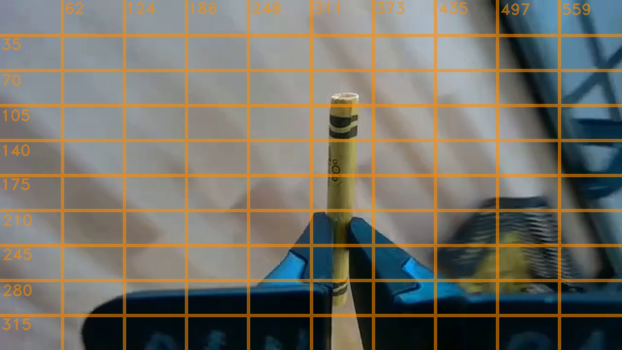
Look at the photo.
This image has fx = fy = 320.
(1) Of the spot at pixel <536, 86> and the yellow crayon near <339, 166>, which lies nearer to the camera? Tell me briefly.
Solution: The yellow crayon near <339, 166> is closer.
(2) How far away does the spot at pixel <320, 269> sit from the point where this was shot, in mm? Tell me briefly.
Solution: Depth: 68 millimeters.
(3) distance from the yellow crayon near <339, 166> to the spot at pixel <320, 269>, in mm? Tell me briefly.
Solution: That's roughly 37 millimeters.
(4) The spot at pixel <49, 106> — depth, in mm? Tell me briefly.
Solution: It's roughly 185 millimeters from the lens.
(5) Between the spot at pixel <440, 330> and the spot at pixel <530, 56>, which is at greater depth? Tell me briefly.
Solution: I'd go with the spot at pixel <530, 56>.
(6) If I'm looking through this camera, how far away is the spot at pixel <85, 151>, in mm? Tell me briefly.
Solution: That's 195 millimeters.
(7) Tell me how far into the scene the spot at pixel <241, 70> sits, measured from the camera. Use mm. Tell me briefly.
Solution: Maybe 216 millimeters.
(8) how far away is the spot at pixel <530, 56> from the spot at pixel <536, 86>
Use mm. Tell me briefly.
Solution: Looks like 29 millimeters.
